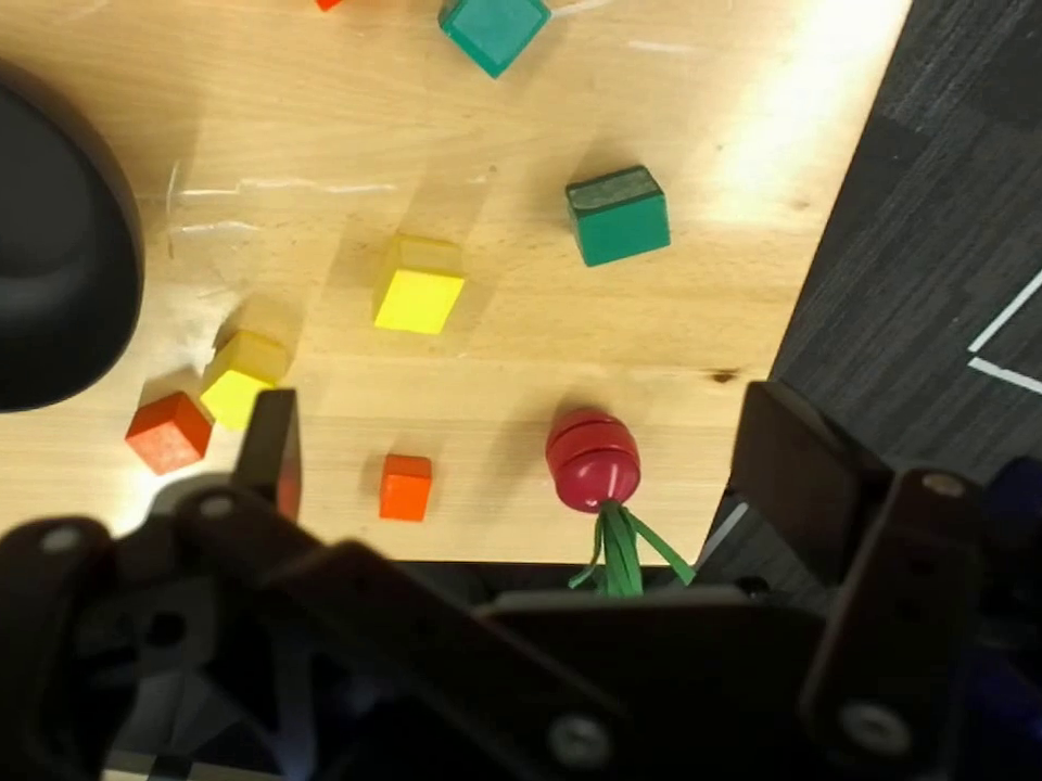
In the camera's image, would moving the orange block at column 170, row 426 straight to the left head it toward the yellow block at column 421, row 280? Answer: no
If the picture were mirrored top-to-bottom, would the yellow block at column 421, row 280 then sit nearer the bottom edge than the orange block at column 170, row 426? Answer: yes
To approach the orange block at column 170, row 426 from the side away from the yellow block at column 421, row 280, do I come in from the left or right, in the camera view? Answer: left
